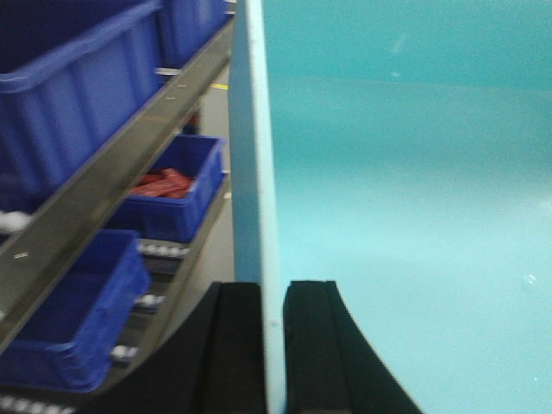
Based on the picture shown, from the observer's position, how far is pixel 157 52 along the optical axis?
789mm

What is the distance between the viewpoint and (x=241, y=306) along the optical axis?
0.104m

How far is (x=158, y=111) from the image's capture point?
72.6cm

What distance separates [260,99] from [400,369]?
159 mm

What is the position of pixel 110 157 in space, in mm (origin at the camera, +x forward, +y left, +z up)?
(603, 219, 43)

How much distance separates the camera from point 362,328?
227 mm

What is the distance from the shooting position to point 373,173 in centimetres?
23.4

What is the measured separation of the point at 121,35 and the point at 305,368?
0.648 m

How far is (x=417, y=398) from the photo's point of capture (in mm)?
209

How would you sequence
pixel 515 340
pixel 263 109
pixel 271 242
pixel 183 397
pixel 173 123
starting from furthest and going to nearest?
pixel 173 123, pixel 515 340, pixel 263 109, pixel 271 242, pixel 183 397

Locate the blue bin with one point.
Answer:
(405, 216)

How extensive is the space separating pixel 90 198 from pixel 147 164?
0.162 meters

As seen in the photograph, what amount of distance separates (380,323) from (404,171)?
0.083 m

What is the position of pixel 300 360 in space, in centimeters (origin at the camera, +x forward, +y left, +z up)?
(8.1, -0.7, -3.3)

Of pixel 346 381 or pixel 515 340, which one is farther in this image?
pixel 515 340

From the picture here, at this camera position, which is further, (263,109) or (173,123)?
(173,123)

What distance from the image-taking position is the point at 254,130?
0.155 meters

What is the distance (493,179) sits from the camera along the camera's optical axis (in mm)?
240
